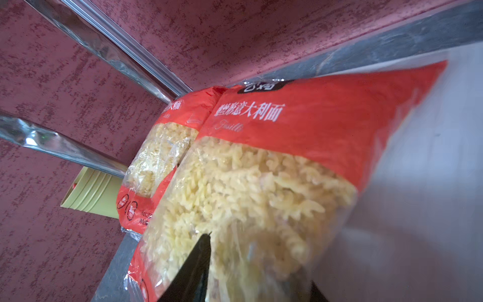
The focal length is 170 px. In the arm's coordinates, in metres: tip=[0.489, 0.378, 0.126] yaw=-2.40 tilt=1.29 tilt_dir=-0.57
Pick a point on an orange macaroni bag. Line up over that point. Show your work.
Orange macaroni bag: pixel (275, 169)
Spot straight below the gripper: (236, 243)
Gap right in the image ~ 0.033 m
Gap up in the image ~ 0.031 m
Image right, in the arm's axes = (cos(yaw), sin(yaw)) = (cos(-2.40), sin(-2.40)) = (-0.737, -0.675)
Image up, in the arm's axes = (-sin(yaw), cos(yaw)) = (0.675, -0.737)
Move = gap right * image right + gap up * image up = 0.033 * (-0.737, -0.675) + 0.031 * (0.675, -0.737) = (-0.003, -0.045) m
Target = tip + move = (0.489, 0.378) + (-0.003, -0.045) = (0.486, 0.333) m
Length of the move = sqrt((-0.003)**2 + (-0.045)**2) = 0.045 m
Lined up before moving (within 0.02 m)? 0.045 >= 0.02, so no
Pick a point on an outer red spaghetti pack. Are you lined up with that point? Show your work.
Outer red spaghetti pack: pixel (173, 133)
Spot straight below the gripper: (236, 243)
Gap right in the image ~ -0.099 m
Gap up in the image ~ 0.138 m
Image right, in the arm's axes = (cos(yaw), sin(yaw)) = (cos(-2.40), sin(-2.40)) = (-0.737, -0.675)
Image up, in the arm's axes = (-sin(yaw), cos(yaw)) = (0.675, -0.737)
Move = gap right * image right + gap up * image up = -0.099 * (-0.737, -0.675) + 0.138 * (0.675, -0.737) = (0.166, -0.035) m
Target = tip + move = (0.489, 0.378) + (0.166, -0.035) = (0.655, 0.343) m
Length of the move = sqrt(0.166**2 + (-0.035)**2) = 0.170 m
Lined up (within 0.02 m)? 0.170 >= 0.02, so no
